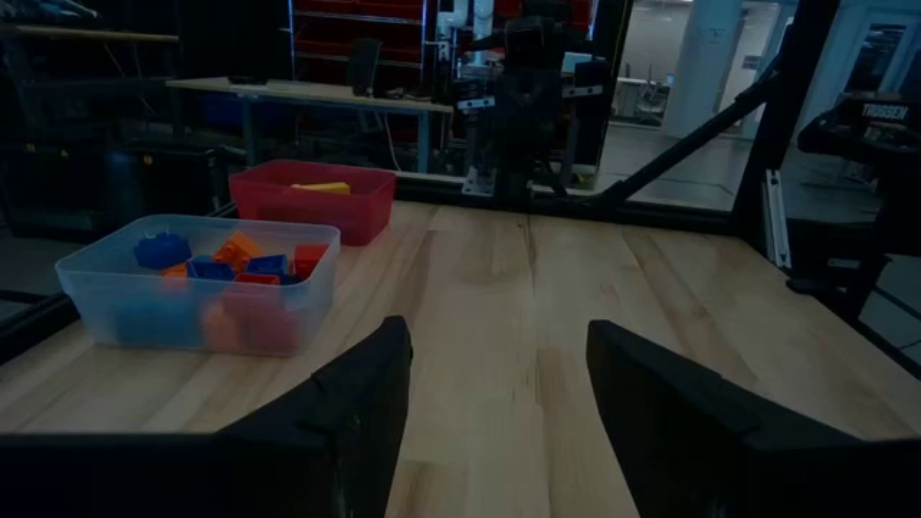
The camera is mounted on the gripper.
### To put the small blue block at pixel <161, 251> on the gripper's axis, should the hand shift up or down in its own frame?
down

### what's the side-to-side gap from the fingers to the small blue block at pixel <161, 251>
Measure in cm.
28.1 centimetres left

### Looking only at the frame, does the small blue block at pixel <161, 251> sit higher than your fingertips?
yes

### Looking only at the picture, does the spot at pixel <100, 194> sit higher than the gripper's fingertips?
yes

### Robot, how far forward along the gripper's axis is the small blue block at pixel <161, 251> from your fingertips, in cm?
around 29.4 centimetres

